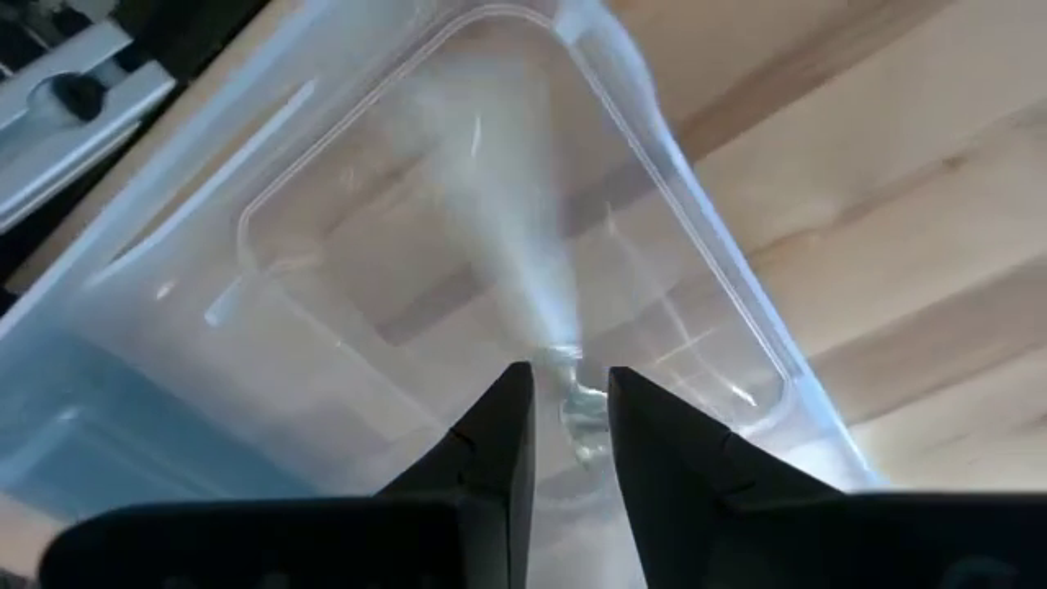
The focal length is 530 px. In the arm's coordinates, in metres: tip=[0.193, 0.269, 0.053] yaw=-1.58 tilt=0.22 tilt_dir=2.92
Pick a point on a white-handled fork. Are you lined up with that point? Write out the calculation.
White-handled fork: at (521, 246)
Spot straight below the gripper: (578, 259)
Error right in the image ≈ -0.017 m
Error up in the image ≈ 0.004 m
Image right, in the arm's axes = (cos(yaw), sin(yaw)) = (cos(-1.58), sin(-1.58)) = (-0.009, -1.000)
Image up, in the arm's axes = (-sin(yaw), cos(yaw)) = (1.000, -0.009)
Move = error right × image right + error up × image up = -0.017 × (-0.009, -1.000) + 0.004 × (1.000, -0.009) = (0.004, 0.017) m
Target = tip + move = (0.193, 0.269) + (0.004, 0.017) = (0.197, 0.286) m
Length of the move = √(0.004² + 0.017²) = 0.017 m
Lined up (within 0.02 m)? 0.017 < 0.02, so yes
